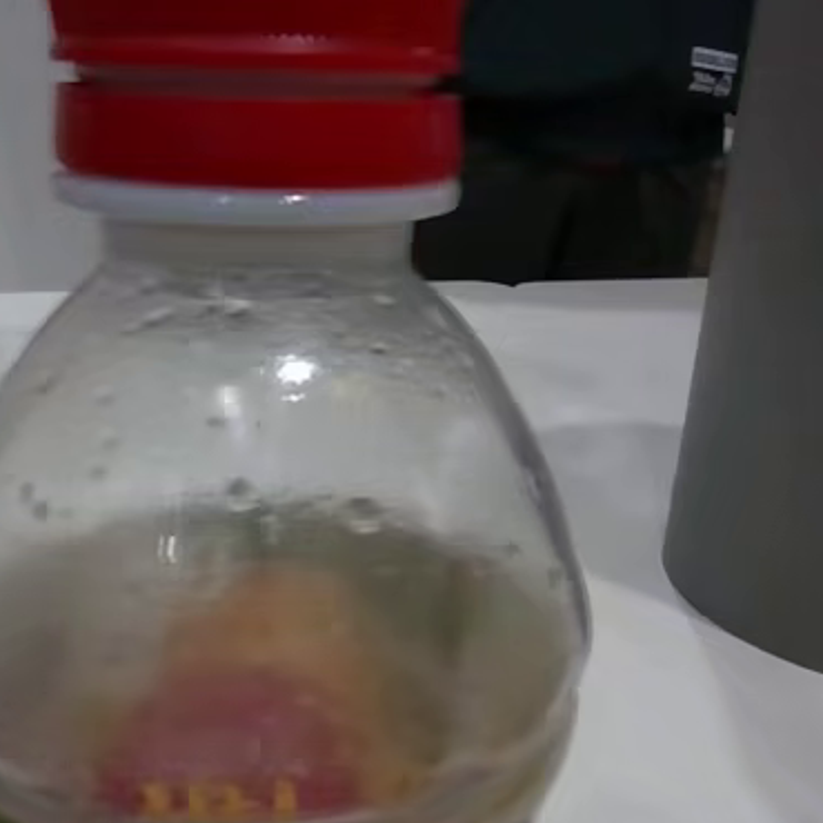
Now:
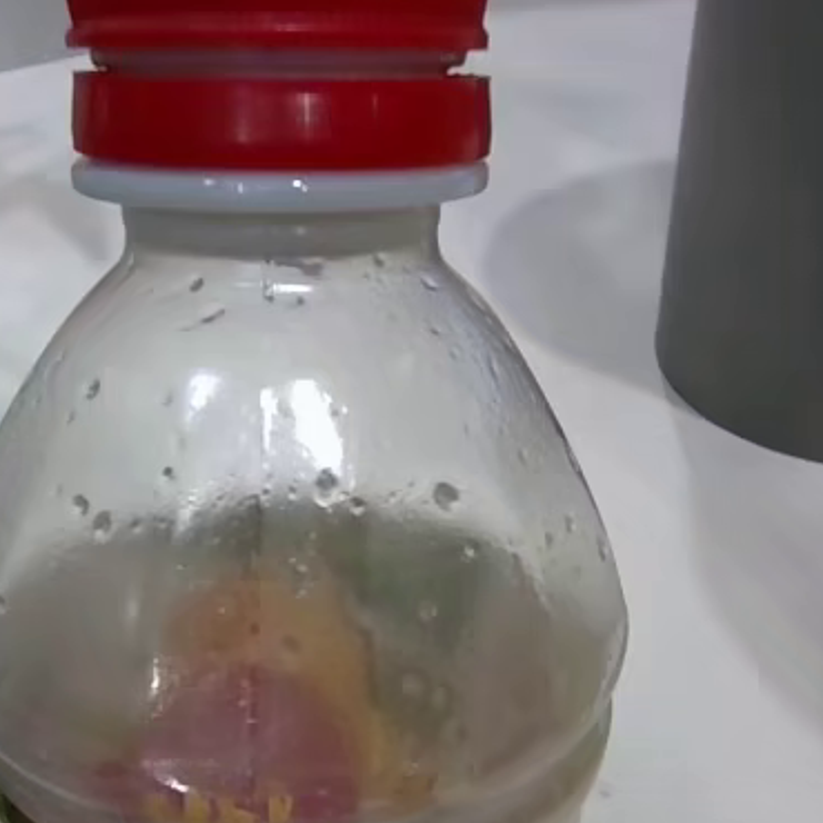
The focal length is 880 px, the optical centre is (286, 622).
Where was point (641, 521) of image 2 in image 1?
[675, 719]
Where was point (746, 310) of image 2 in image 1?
[772, 516]
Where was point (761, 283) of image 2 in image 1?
[791, 488]
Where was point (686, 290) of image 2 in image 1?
[703, 500]
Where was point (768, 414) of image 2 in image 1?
[794, 625]
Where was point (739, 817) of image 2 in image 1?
out of view
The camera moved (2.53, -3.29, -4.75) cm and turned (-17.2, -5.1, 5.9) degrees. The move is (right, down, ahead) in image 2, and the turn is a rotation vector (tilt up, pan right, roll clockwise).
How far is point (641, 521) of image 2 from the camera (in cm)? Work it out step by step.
Same point in image 1: (675, 719)
Lens distortion: small
Corrected for the turn = (675, 719) rotated by (17.2, 5.1, -5.9) degrees = (776, 403)
Disparity in x = 776 - 641 = 135 px
Pixels from centre = 776 - 286 = 490 px
Depth = (focal length * move right - pixels from centre * move ahead) / disparity = (880 * 2.53 - 490 * (-4.75)) / 135 = (2226.4 - (-2327.5)) / 135 = 4553.9 / 135 = 33.7 cm
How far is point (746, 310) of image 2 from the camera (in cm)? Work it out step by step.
Same point in image 1: (772, 516)
Lens distortion: small
Corrected for the turn = (772, 516) rotated by (17.2, 5.1, -5.9) degrees = (906, 149)
Disparity in y = 149 - 310 = -161 px
Pixels from centre = 149 - 622 = -473 px
Depth = (focal length * move down - pixels from centre * move ahead) / disparity = (880 * (-3.29) - (-473) * (-4.75)) / (-161) = (-2895.2 - 2246.75) / (-161) = -5141.95 / (-161) = 31.9 cm
